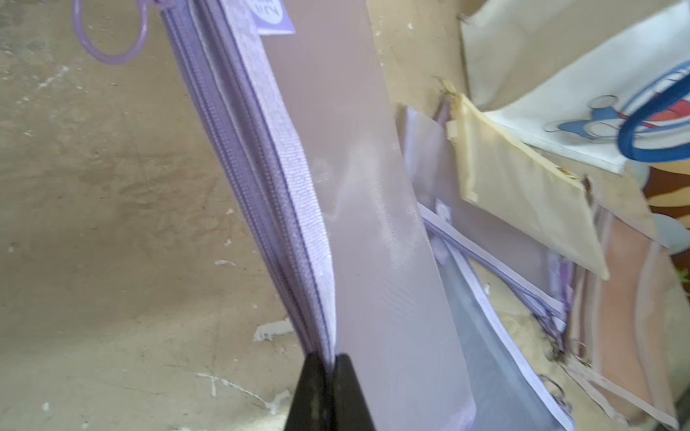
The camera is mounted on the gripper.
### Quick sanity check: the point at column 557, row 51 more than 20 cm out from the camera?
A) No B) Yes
B

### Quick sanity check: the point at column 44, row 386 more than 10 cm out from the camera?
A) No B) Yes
B

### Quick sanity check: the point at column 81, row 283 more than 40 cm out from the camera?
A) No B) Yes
A

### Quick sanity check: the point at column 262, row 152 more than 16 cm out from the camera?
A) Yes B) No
B

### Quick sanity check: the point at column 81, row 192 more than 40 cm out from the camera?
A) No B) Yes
A

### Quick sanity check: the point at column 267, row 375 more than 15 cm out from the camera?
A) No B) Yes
B

